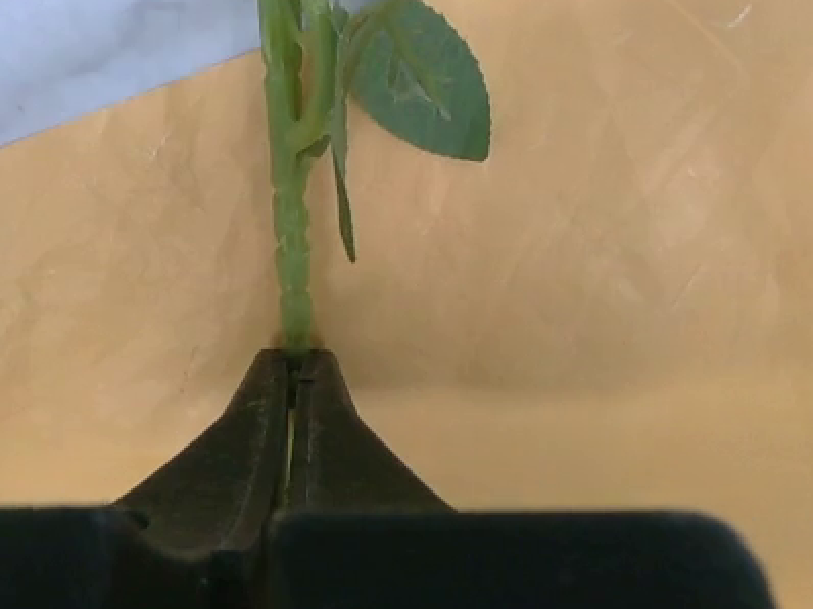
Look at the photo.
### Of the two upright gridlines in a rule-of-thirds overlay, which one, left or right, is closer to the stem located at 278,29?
Left.

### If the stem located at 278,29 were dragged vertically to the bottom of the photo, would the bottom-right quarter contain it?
No.

